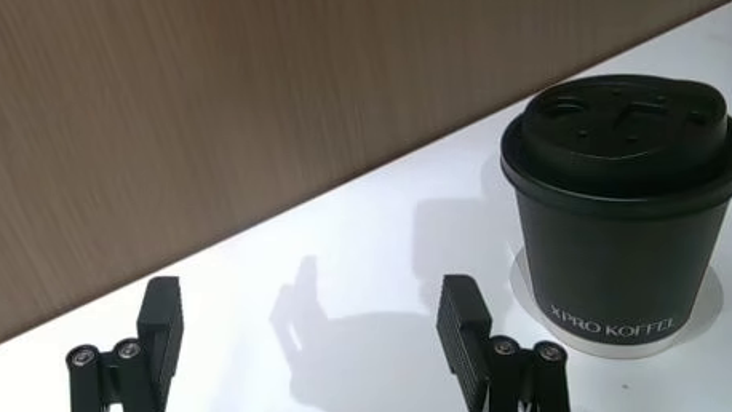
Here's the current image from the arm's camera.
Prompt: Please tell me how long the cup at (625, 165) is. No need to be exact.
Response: Judging from the image, the cup at (625, 165) is about 5 inches long.

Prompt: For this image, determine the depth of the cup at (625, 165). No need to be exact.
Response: The camera is separated from the cup at (625, 165) by 8 inches.

